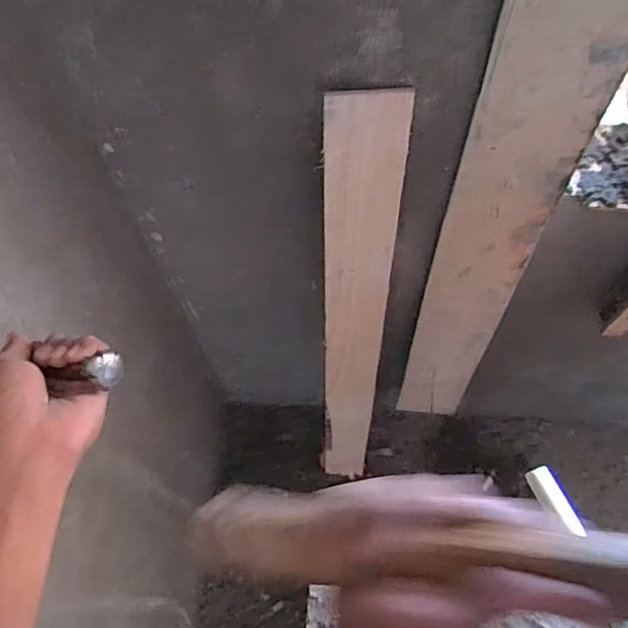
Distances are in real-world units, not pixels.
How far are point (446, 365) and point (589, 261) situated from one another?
1.284 ft

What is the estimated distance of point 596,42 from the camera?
0.52 m

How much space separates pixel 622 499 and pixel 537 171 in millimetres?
1066

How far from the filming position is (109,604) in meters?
0.80

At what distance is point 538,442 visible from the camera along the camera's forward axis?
1.46m

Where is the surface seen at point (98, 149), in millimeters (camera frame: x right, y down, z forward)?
(-271, -207, 689)

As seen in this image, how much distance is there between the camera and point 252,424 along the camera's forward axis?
1498 millimetres

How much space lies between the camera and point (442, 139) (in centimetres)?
65.5

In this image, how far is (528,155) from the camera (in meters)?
0.65

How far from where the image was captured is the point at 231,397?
1.47 metres

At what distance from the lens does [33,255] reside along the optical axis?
0.59 metres

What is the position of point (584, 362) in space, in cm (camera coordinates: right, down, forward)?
(65.3, 11.7, 132.4)

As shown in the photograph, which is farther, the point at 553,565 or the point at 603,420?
the point at 603,420

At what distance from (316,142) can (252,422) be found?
99.3 centimetres

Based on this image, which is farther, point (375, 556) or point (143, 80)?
point (143, 80)

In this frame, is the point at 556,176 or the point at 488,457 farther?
the point at 488,457

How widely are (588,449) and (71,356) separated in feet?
4.74

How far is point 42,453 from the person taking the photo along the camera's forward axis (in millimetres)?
325

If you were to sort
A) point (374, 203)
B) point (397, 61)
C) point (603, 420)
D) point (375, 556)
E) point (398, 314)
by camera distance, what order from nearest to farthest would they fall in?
point (375, 556)
point (397, 61)
point (374, 203)
point (398, 314)
point (603, 420)

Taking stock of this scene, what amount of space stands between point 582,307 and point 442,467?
58.8cm

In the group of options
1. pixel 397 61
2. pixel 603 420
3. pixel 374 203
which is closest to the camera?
pixel 397 61

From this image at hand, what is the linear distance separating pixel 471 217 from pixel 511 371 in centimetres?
81.3

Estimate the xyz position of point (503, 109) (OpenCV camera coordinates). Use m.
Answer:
(0.208, -0.224, 0.600)
